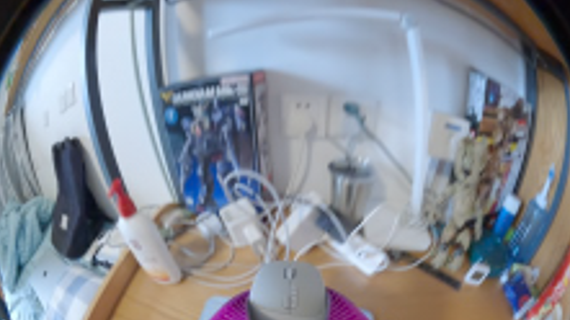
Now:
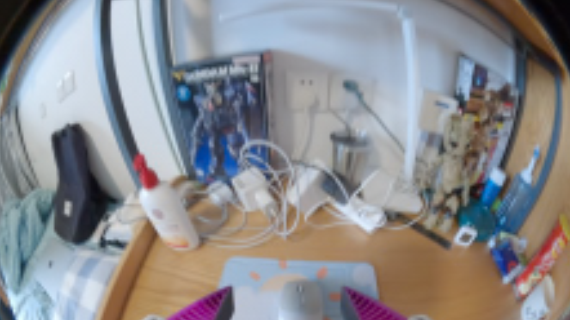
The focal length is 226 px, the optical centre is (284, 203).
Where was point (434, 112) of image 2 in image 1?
[444, 136]
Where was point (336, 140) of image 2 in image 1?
[335, 171]
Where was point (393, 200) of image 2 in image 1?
[398, 236]
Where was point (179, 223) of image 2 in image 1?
[157, 255]
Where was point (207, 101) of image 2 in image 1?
[194, 125]
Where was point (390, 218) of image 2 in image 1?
[394, 257]
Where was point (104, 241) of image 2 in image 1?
[96, 261]
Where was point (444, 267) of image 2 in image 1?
[452, 310]
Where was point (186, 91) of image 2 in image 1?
[174, 114]
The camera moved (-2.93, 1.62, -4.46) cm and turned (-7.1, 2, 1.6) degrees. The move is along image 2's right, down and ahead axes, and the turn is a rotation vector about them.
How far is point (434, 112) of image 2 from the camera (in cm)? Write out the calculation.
In image 1: (444, 136)
Lens distortion: too large to triangulate
Depth by eye ≈ 36.2 cm
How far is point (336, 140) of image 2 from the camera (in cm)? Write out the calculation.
In image 1: (335, 171)
Lens distortion: small
With the camera's turn undone = (335, 171) rotated by (7.1, -2, -1.6) degrees = (327, 141)
Disparity in x = 327 - 336 = -9 px, too small to triangulate
Depth by eye ≈ 42.4 cm
